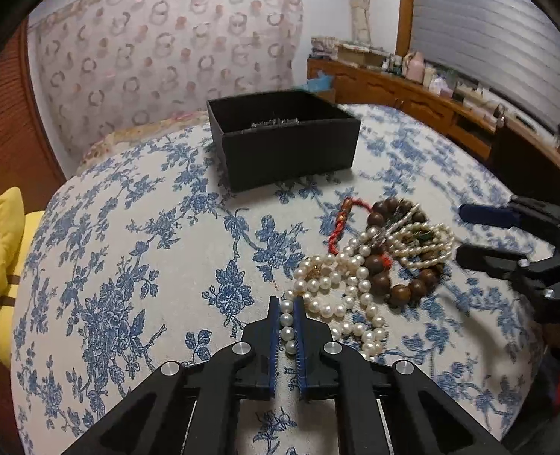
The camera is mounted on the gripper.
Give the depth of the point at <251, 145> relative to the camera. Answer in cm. 17.5
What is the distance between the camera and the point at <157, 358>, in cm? 10.4
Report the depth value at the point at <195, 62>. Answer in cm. 146.9
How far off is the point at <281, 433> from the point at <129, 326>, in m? 0.111
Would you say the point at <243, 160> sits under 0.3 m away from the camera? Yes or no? Yes.
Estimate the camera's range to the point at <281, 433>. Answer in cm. 7.9
